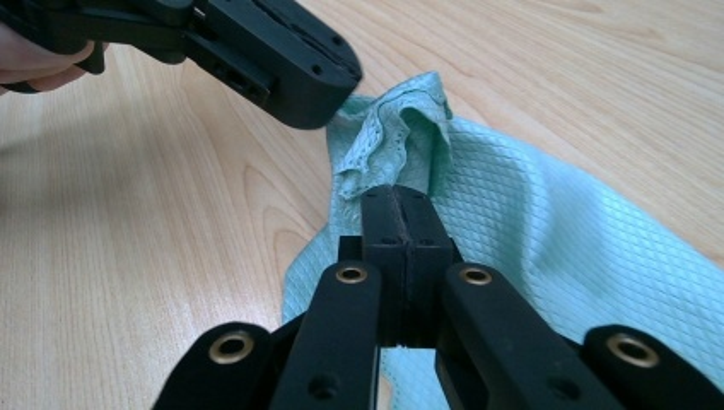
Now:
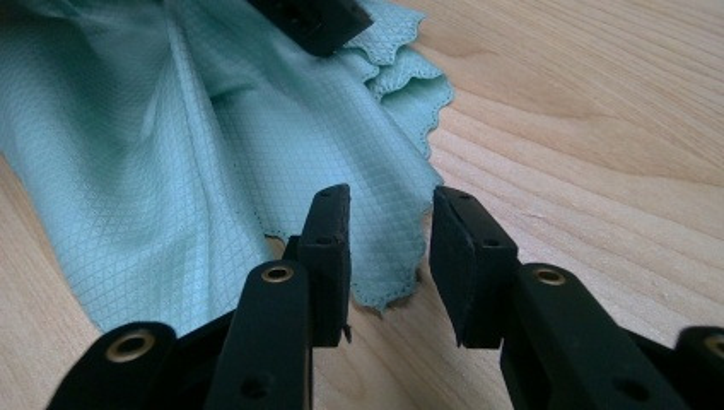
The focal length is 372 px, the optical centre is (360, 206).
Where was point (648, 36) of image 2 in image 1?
out of view
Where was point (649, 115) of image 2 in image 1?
out of view
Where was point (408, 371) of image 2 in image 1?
out of view
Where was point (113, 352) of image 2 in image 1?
on the gripper
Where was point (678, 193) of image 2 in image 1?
out of view
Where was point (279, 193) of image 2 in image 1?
hidden
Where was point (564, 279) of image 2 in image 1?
on the gripper
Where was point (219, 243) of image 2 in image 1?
out of view
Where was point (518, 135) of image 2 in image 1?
out of view
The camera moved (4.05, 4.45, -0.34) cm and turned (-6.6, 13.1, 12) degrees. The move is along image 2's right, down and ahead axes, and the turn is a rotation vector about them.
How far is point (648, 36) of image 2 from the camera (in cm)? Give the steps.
Same point in image 1: out of view, so can't triangulate
Depth by eye ~ 15.5 cm
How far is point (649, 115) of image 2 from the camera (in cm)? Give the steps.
Same point in image 1: out of view, so can't triangulate
Depth by eye ~ 13.7 cm
